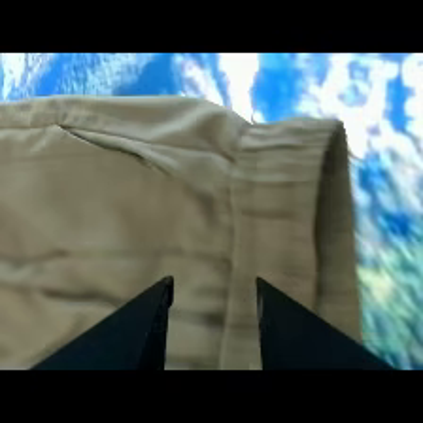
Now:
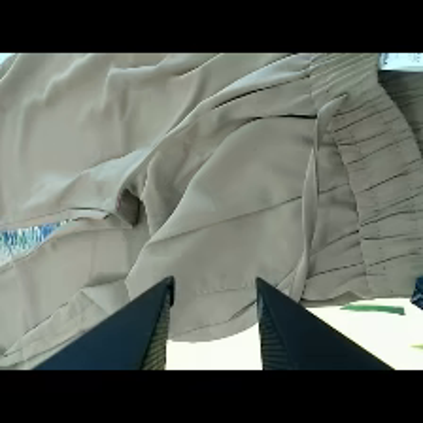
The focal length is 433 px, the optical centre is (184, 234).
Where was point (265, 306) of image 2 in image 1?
on the gripper
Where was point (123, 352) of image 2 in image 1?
on the gripper
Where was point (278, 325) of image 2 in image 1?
on the gripper
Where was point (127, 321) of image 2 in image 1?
on the gripper
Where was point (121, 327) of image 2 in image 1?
on the gripper
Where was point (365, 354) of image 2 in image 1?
on the gripper
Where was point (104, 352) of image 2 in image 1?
on the gripper
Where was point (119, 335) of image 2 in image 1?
on the gripper
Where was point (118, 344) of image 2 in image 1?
on the gripper
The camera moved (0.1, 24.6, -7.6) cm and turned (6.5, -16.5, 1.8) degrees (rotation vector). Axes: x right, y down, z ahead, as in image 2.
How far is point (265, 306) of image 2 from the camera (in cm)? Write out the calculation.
In image 1: it moves with the camera, so can't triangulate
Estimated depth ~ 15.4 cm
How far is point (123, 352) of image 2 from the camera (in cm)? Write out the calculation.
In image 1: it moves with the camera, so can't triangulate
Estimated depth ~ 11.1 cm
